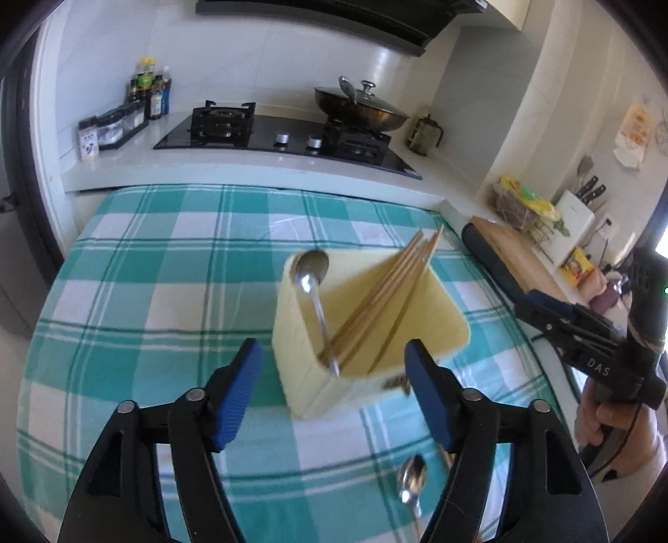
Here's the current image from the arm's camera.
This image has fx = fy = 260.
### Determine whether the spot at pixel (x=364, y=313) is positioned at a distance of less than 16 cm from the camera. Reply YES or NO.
NO

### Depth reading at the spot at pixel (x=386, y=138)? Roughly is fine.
75 cm

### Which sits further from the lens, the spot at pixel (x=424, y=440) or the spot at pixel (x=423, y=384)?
The spot at pixel (x=424, y=440)

